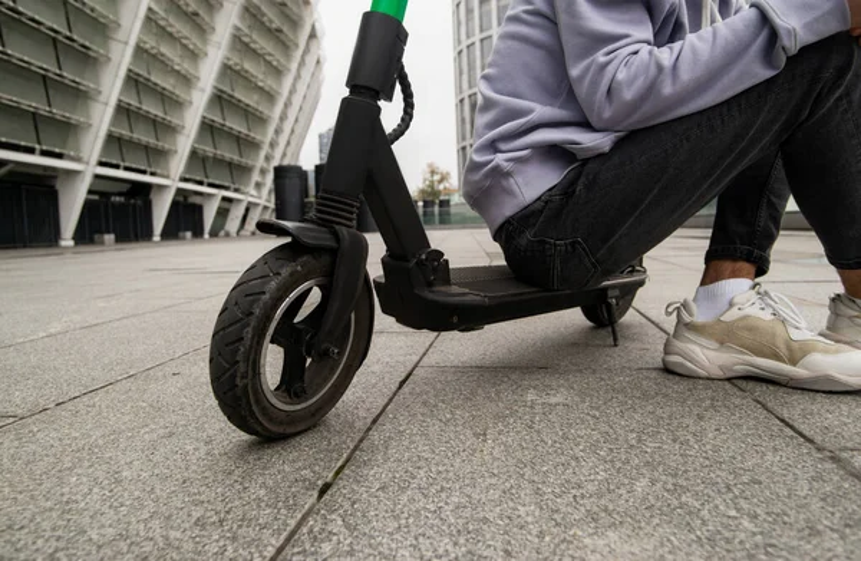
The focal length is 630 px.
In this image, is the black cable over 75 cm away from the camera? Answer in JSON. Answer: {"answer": true}
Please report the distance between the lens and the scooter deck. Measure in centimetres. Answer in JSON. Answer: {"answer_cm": 92.7}
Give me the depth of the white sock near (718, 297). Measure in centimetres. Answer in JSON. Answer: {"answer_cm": 106.0}
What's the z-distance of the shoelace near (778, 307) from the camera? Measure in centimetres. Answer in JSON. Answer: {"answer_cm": 102.4}
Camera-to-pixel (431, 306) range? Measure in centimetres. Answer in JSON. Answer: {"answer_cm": 89.3}
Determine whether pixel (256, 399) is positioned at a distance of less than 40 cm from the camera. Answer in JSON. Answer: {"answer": false}
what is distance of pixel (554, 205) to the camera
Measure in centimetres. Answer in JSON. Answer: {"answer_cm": 95.0}
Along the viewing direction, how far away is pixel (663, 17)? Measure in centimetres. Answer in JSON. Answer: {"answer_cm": 95.4}
